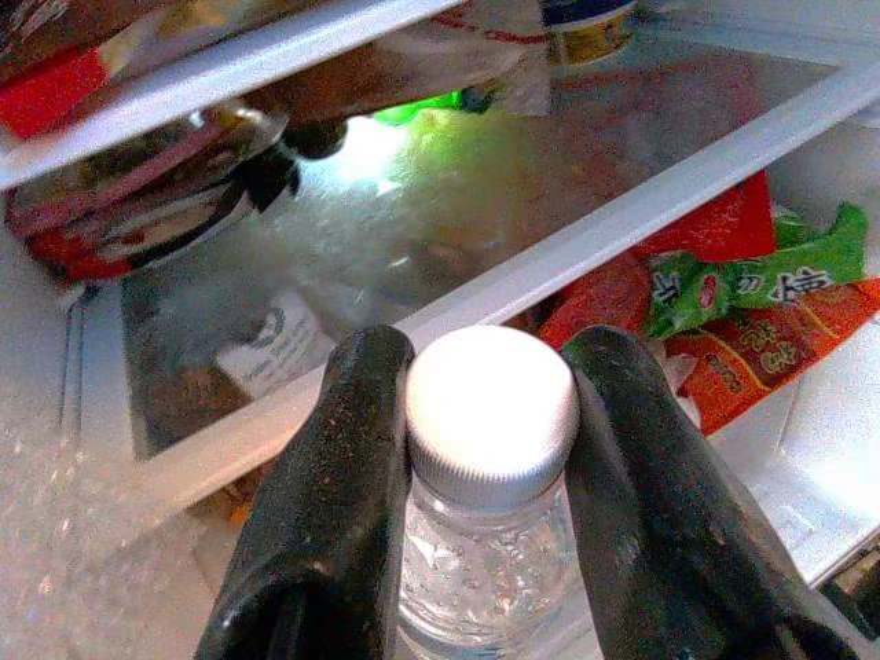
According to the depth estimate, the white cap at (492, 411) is 0.08 m from the camera.
